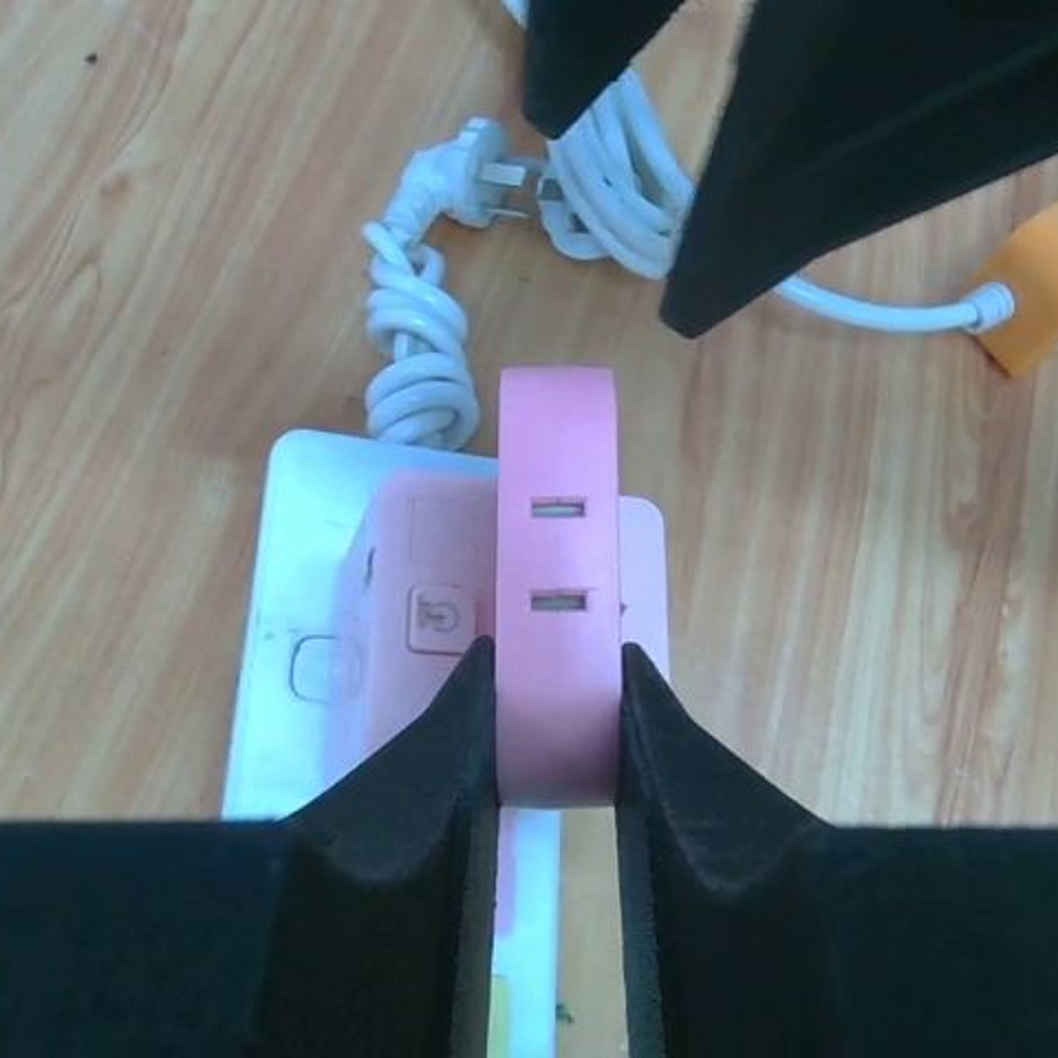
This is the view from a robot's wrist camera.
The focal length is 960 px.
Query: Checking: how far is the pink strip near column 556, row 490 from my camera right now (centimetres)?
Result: 12.6 cm.
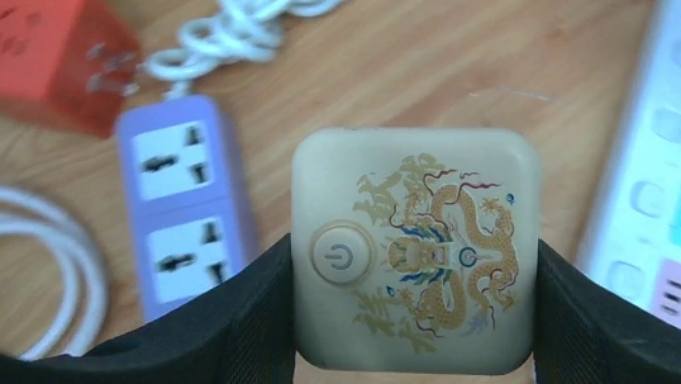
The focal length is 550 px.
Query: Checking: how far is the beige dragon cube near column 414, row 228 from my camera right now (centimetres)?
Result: 12.2 cm.
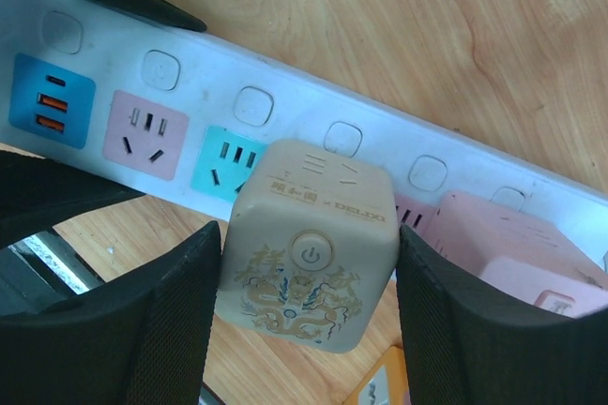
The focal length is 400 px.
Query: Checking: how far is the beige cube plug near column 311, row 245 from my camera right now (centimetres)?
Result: 12.5 cm.
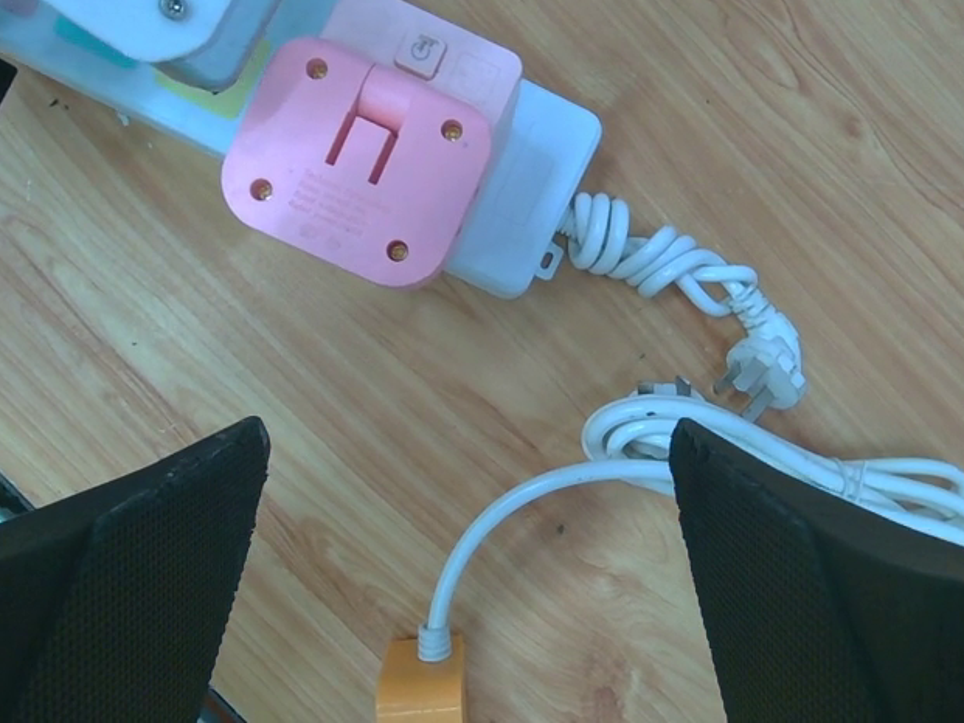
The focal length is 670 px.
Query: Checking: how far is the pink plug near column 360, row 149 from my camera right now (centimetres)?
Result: 17.9 cm.
